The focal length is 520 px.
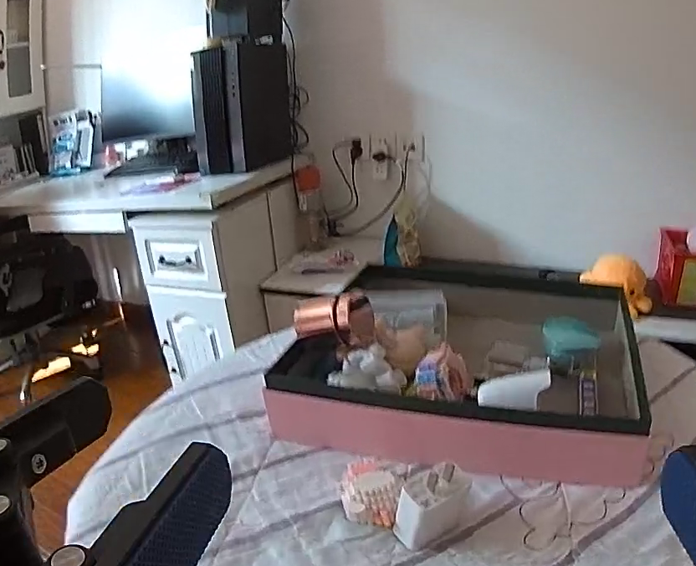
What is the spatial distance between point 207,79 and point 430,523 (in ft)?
4.33

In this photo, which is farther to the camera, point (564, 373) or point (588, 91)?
point (588, 91)

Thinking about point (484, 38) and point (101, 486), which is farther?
point (484, 38)

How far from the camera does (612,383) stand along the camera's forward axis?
407mm

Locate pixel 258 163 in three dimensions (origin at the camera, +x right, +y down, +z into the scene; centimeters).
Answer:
(-26.3, -33.7, 143.8)

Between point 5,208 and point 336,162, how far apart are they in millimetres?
1252

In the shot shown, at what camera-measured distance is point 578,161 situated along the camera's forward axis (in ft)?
4.39

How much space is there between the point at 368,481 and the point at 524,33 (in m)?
1.35

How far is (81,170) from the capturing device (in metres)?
2.00

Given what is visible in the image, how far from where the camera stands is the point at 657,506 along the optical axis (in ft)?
0.90

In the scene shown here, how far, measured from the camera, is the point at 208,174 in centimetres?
142.8

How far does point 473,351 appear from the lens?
1.593 feet

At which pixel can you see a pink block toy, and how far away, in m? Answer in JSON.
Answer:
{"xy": [369, 492], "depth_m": 0.301}

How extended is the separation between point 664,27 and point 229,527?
151.1 cm

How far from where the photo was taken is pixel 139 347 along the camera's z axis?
81.17 inches

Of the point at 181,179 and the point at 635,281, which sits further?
the point at 181,179

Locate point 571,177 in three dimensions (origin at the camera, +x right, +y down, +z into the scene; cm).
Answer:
(63.2, -31.2, 136.2)

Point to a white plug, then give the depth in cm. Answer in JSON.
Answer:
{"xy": [432, 505], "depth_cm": 26.4}

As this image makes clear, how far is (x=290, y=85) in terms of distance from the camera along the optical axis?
158.4cm
